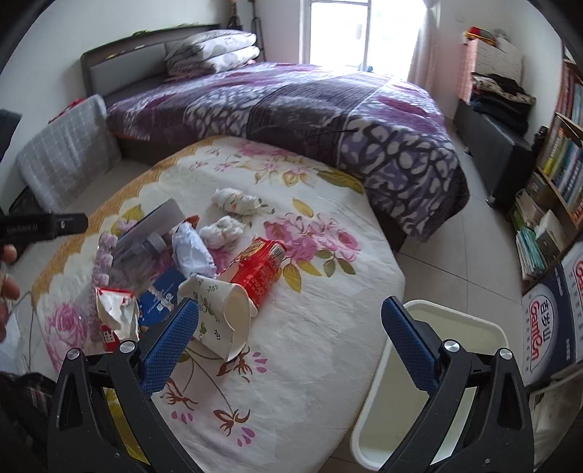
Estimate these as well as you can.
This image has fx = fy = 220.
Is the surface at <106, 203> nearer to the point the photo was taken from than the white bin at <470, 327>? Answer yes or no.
No

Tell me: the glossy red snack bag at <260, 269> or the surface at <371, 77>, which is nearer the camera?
The glossy red snack bag at <260, 269>

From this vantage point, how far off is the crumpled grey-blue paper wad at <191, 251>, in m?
0.260 metres

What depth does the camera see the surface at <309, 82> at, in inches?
30.1 inches

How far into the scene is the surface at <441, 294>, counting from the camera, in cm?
54.5 centimetres

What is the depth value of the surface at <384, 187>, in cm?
47.3 centimetres

